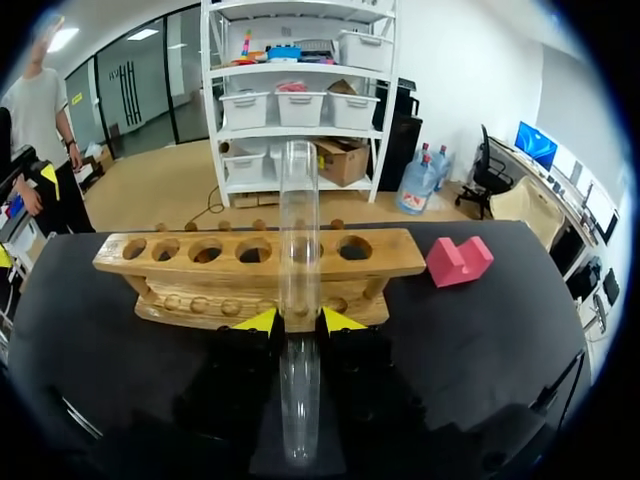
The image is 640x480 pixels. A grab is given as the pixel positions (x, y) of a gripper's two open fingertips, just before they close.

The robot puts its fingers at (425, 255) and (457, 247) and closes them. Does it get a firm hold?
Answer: Yes

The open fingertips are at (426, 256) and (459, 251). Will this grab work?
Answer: Yes

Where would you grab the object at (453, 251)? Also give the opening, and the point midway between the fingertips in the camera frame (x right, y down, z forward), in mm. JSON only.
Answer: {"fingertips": [[418, 247], [469, 264]], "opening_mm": 75, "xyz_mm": [156, 27, 199]}

